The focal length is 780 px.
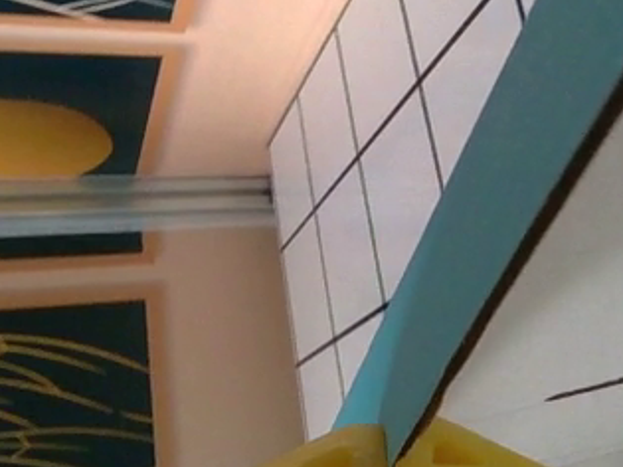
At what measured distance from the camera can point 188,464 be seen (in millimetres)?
711

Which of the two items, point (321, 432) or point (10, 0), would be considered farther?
point (321, 432)

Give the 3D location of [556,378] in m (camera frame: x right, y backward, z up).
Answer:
(0.046, -0.145, -0.027)

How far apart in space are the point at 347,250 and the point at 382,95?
119 millimetres

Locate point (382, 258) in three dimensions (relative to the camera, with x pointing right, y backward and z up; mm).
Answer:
(44, -481, -15)

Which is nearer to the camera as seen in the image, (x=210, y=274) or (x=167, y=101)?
(x=167, y=101)

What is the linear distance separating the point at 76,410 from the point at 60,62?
315 mm

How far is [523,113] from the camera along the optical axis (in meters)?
0.066

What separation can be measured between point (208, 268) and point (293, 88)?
0.229m

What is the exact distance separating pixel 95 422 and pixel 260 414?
14.4 centimetres

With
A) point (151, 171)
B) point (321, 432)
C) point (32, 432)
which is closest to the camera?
point (321, 432)

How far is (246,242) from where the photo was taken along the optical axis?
791 mm

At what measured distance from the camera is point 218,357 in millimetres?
747

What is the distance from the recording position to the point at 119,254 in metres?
0.755

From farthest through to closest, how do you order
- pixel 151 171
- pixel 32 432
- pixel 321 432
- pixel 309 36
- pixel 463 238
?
pixel 151 171 → pixel 32 432 → pixel 321 432 → pixel 309 36 → pixel 463 238

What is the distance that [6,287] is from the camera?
0.719m

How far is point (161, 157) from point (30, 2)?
25.3 centimetres

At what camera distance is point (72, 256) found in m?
0.742

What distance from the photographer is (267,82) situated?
1.983 feet

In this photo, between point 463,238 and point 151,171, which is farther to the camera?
point 151,171

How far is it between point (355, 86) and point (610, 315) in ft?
1.295

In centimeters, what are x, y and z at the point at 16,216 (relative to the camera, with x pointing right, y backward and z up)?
(-26.2, -71.7, 1.6)

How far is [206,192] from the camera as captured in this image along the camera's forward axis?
0.773m
